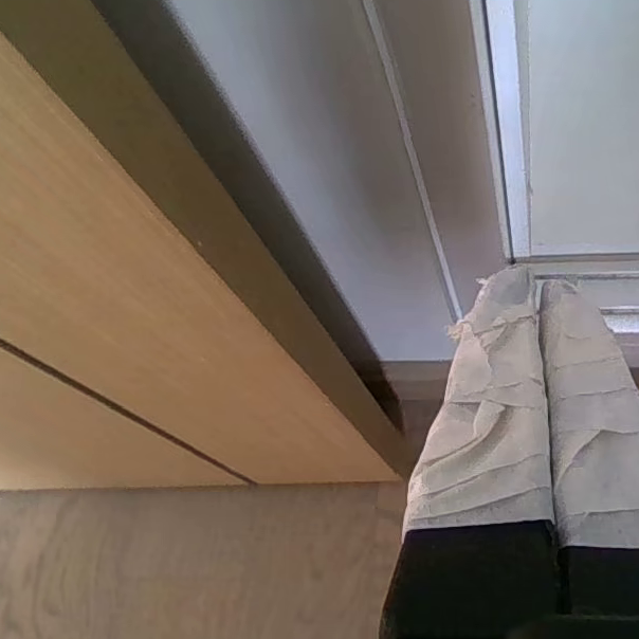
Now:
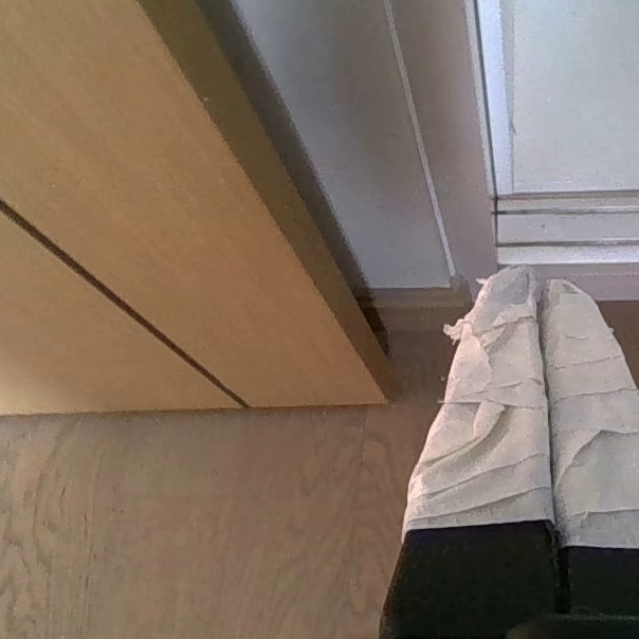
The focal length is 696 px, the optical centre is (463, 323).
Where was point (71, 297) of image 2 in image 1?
[66, 404]
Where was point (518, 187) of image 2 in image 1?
[536, 250]
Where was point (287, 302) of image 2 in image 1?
[295, 406]
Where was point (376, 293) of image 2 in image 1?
[388, 366]
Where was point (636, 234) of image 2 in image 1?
out of view
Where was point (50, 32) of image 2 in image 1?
[26, 190]
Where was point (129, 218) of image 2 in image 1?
[123, 342]
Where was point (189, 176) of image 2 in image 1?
[187, 308]
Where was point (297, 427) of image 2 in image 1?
[307, 505]
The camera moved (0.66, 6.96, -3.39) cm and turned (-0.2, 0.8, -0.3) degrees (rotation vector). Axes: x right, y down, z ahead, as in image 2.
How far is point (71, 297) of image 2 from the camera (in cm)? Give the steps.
Same point in image 1: (66, 404)
Lens distortion: small
Without the rotation = (66, 404) rotated by (0.2, -0.8, 0.3) degrees = (53, 400)
Shift in y = 400 - 297 = 103 px
Pixels from centre = 400 - 323 = 77 px
Depth = (focal length × move down - pixels from centre × move ahead) / shift = (696 × 6.96 - 77 × (-3.39)) / 103 = (4844.16 - (-261.03)) / 103 = 5105.19 / 103 = 49.6 cm
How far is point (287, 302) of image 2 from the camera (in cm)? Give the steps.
Same point in image 1: (295, 406)
Lens distortion: small
Without the rotation = (295, 406) rotated by (0.2, -0.8, 0.3) degrees = (284, 403)
Shift in y = 403 - 302 = 101 px
Pixels from centre = 403 - 323 = 80 px
Depth = (focal length × move down - pixels from centre × move ahead) / shift = (696 × 6.96 - 80 × (-3.39)) / 101 = (4844.16 - (-271.2)) / 101 = 5115.36 / 101 = 50.6 cm
